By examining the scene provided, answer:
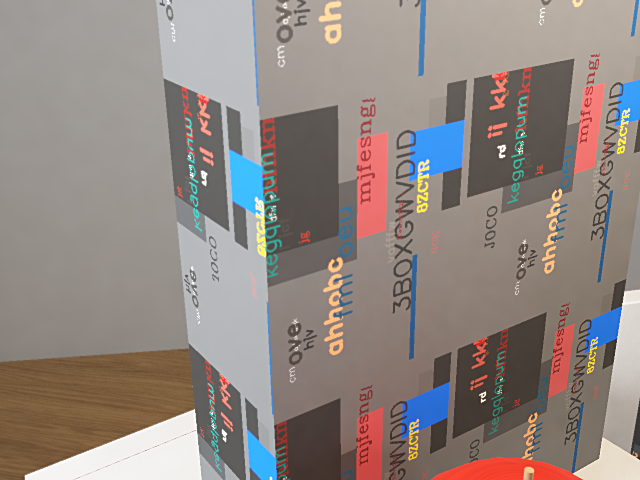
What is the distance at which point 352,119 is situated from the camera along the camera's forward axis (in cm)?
21.8

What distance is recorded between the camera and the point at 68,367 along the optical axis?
117.11 inches

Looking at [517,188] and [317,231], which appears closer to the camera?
[317,231]

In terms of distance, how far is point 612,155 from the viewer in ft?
0.943

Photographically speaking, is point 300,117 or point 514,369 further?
point 514,369

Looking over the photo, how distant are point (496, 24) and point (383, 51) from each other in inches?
1.60

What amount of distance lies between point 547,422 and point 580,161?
0.348ft

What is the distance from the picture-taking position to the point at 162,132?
2736 mm

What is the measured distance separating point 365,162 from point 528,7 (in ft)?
0.225

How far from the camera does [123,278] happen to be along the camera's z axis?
2.935 m

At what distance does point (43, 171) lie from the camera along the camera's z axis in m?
2.745

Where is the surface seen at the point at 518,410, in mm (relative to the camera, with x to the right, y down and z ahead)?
(74, 63, 307)

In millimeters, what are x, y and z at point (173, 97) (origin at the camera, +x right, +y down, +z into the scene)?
(-43, -41, 241)

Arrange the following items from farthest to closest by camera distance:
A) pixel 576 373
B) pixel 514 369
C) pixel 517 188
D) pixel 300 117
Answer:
pixel 576 373
pixel 514 369
pixel 517 188
pixel 300 117

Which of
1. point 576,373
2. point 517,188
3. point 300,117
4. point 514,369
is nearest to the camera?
point 300,117

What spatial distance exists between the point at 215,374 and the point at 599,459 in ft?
0.603

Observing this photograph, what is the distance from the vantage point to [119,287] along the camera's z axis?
2947 millimetres

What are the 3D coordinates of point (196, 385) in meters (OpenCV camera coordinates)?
(-0.042, 0.050, 0.285)

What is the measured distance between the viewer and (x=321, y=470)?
0.257m

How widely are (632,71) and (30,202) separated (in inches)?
107.41

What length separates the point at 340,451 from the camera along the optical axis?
0.259 meters

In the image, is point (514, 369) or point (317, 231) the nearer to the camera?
point (317, 231)

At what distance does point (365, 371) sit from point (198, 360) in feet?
0.196
